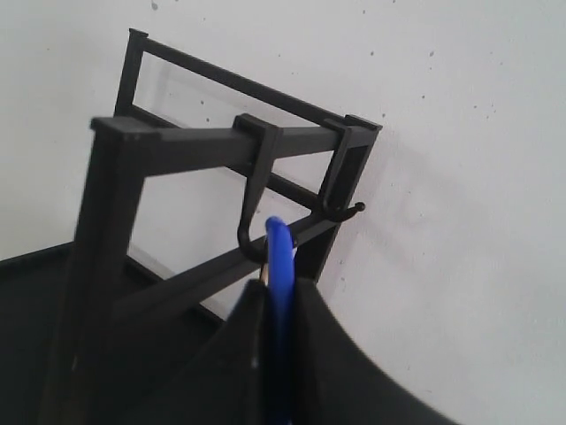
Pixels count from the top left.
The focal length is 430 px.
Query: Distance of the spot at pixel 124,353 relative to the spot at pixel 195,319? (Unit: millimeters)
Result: 67 millimeters
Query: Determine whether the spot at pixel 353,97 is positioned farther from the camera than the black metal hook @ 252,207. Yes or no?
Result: yes
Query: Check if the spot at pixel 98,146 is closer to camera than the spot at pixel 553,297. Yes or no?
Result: yes
